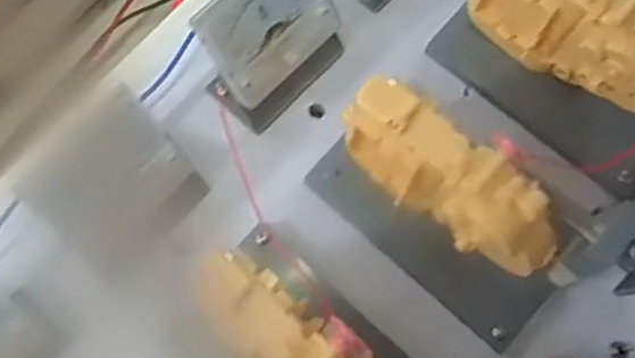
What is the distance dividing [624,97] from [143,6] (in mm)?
278

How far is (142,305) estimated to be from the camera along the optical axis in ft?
1.19

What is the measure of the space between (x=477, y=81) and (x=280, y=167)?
11.2cm

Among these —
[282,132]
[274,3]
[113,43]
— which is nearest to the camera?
[274,3]

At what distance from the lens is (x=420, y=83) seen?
1.318ft

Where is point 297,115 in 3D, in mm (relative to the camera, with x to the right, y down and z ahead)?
(-11, -33, 391)

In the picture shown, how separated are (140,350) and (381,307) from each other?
4.55 inches

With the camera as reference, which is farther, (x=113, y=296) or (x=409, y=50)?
(x=409, y=50)

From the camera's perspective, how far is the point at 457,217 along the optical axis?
1.016 feet

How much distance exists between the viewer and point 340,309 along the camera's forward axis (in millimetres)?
370

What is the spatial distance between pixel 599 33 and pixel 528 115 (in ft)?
0.23

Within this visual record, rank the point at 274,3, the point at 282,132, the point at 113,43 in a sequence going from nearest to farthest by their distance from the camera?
the point at 274,3, the point at 282,132, the point at 113,43

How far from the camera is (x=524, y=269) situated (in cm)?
32.2

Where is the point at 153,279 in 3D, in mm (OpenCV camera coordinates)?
(-79, 48, 365)

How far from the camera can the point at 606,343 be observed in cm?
36.8

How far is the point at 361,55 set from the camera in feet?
1.32

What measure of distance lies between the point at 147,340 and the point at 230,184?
84 mm

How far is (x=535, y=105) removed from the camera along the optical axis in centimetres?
39.0

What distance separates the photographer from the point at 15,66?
17.87 inches

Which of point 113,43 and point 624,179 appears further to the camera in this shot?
point 113,43

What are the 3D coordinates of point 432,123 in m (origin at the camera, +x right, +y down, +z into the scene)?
(0.046, -0.023, 0.311)

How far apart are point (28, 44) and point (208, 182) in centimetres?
17.2
